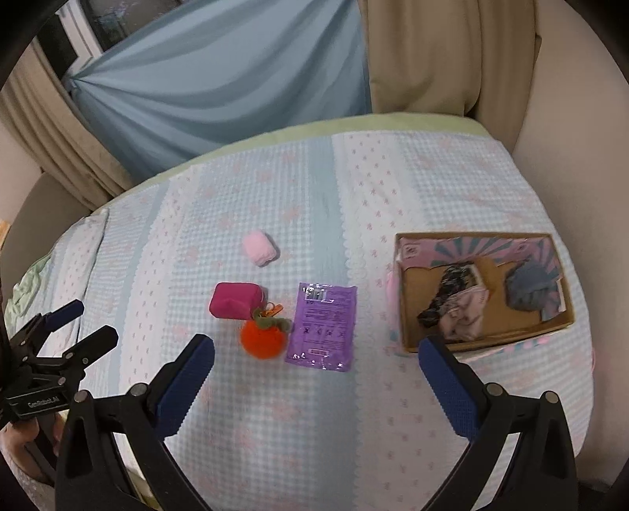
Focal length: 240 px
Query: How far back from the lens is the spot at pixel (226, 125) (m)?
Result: ~0.840 meters
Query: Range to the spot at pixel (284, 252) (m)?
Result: ~0.473 meters
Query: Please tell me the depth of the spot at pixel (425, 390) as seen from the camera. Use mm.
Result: ~307 millimeters
